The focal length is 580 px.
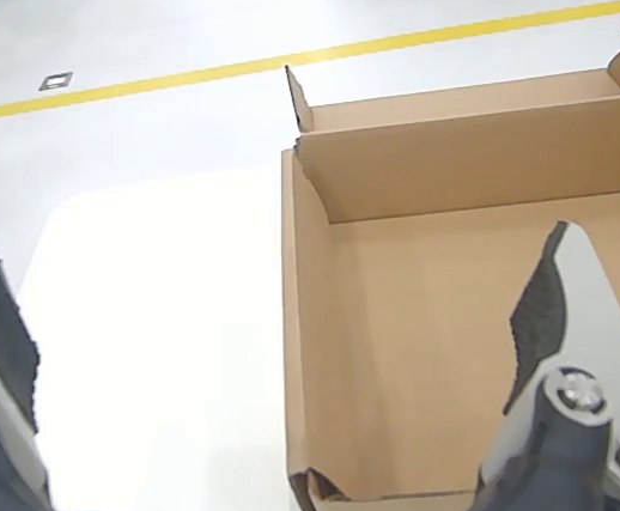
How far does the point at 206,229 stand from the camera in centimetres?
42.1

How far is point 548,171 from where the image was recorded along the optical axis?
0.385 metres

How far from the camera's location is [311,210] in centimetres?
36.1

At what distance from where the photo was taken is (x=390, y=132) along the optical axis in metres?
0.372

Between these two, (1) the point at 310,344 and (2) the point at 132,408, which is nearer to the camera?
(1) the point at 310,344

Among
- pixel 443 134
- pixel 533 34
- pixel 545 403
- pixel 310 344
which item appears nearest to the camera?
pixel 545 403

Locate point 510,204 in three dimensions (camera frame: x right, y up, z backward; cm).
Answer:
(13.4, 3.5, -39.6)

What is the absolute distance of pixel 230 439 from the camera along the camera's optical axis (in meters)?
0.308

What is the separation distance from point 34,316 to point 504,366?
29.3cm

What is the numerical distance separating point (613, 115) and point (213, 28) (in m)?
2.207

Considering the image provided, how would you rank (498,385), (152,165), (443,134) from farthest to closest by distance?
(152,165) → (443,134) → (498,385)

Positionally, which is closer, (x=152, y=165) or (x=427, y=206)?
(x=427, y=206)

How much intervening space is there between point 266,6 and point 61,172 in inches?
47.46

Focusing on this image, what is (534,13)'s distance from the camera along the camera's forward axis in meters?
2.068

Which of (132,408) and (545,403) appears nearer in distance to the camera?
(545,403)

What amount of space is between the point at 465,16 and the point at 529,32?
259mm

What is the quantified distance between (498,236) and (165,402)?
229mm

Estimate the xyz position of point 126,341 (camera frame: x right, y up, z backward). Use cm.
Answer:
(-11.5, -5.4, -35.6)

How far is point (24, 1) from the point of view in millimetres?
2856

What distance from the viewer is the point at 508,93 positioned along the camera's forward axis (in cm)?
58.4

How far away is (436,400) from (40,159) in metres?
1.824

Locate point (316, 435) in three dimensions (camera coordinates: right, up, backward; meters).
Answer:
(0.002, -0.071, -0.234)

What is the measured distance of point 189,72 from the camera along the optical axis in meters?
2.078
